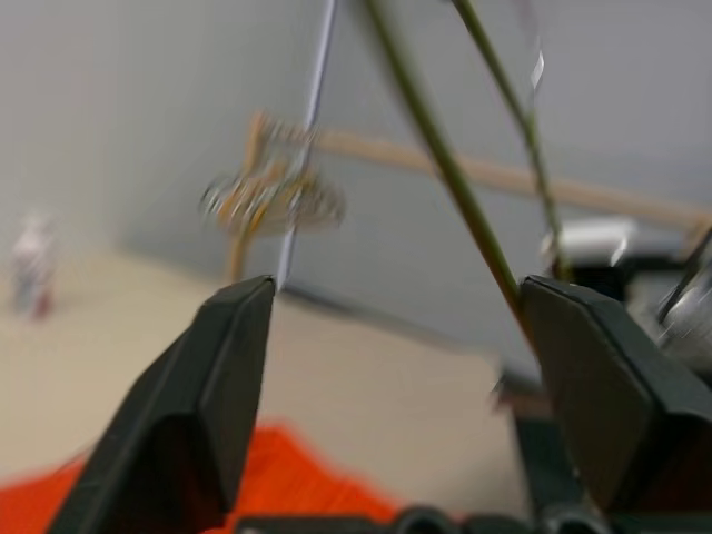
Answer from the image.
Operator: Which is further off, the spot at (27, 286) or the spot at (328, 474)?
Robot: the spot at (27, 286)
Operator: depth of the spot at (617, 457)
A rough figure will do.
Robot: 7 cm
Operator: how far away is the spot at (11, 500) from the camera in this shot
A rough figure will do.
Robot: 29 cm
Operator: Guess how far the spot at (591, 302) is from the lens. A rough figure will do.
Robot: 8 cm
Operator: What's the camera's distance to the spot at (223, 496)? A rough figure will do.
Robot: 7 cm
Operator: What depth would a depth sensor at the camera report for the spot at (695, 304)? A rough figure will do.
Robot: 21 cm
